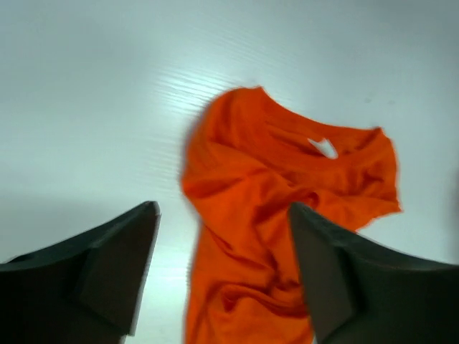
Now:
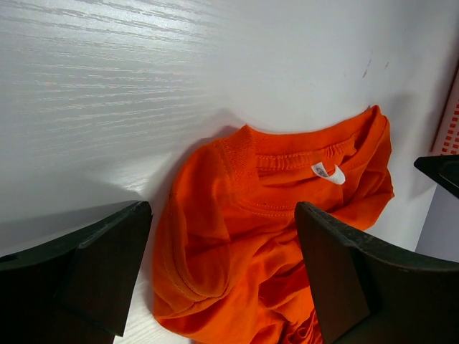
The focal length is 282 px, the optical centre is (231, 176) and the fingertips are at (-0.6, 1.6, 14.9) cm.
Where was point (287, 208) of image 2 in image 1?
[286, 162]
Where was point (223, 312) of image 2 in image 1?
[224, 198]
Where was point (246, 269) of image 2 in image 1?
[246, 183]
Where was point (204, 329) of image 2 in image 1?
[210, 200]
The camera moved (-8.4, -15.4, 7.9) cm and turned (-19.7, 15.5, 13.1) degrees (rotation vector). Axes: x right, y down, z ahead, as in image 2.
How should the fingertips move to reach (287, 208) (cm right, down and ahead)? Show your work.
Same point in image 1: (286, 162)
Lens distortion: small
With the camera's turn undone = (286, 162) rotated by (19.7, -15.5, -13.1) degrees = (194, 56)
Parallax in y = 56 - 208 = -152 px
Pixels from centre = 56 - 176 = -120 px
Depth = (focal length × move down - pixels from centre × move ahead) / parallax = (282 × (-15.4) - (-120) × 7.9) / (-152) = (-4342.8 - (-948)) / (-152) = -3394.8 / (-152) = 22.3 cm
Right of the camera = (x - centre x) × depth / focal length = (287 - 231) × 22.3 / 282 = 4.4 cm
Down from the camera = (y - centre y) × depth / focal length = (208 - 176) × 22.3 / 282 = 2.5 cm
Offset = (right, down, depth) - fingertips = (4.4, 2.5, 22.3) - (-0.6, 1.6, 14.9) = (5.0, 0.9, 7.4) cm
Would closing now pinch that exact spot? no
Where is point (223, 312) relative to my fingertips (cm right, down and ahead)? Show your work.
Same point in image 1: (224, 198)
Lens distortion: small
With the camera's turn undone = (224, 198) rotated by (19.7, -15.5, -13.1) degrees = (138, 109)
Parallax in y = 109 - 312 = -203 px
Pixels from centre = 109 - 176 = -67 px
Depth = (focal length × move down - pixels from centre × move ahead) / parallax = (282 × (-15.4) - (-67) × 7.9) / (-203) = (-4342.8 - (-529.3)) / (-203) = -3813.5 / (-203) = 18.8 cm
Right of the camera = (x - centre x) × depth / focal length = (223 - 231) × 18.8 / 282 = -0.5 cm
Down from the camera = (y - centre y) × depth / focal length = (312 - 176) × 18.8 / 282 = 9.1 cm
Offset = (right, down, depth) - fingertips = (-0.5, 9.1, 18.8) - (-0.6, 1.6, 14.9) = (0.1, 7.5, 3.9) cm
Would closing now pinch that exact spot? no
